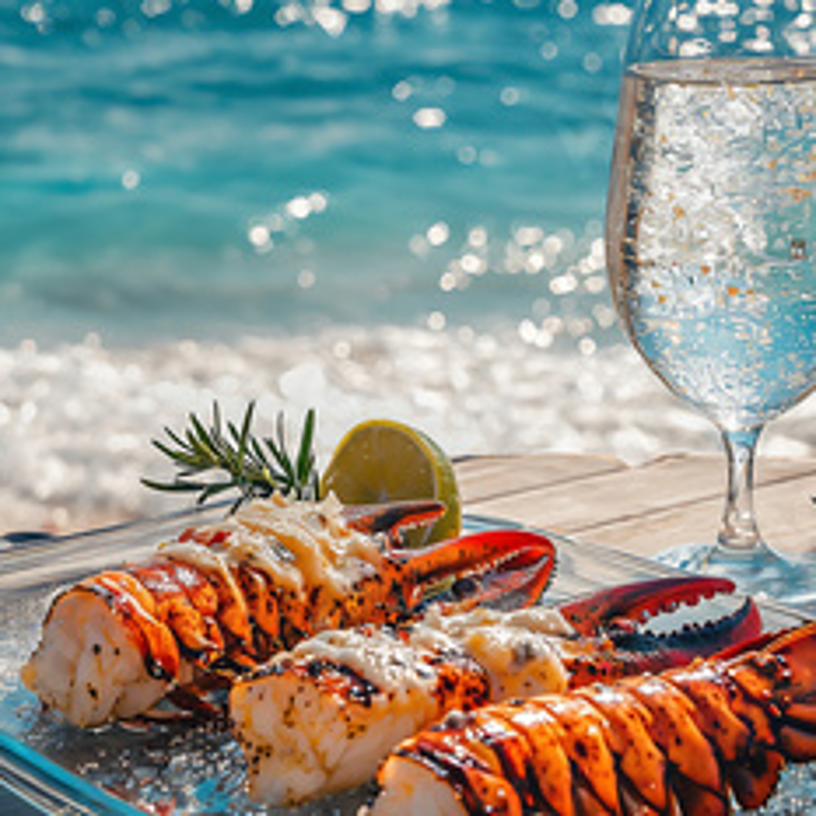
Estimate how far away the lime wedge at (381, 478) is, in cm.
85.1
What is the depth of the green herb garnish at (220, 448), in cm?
85.1
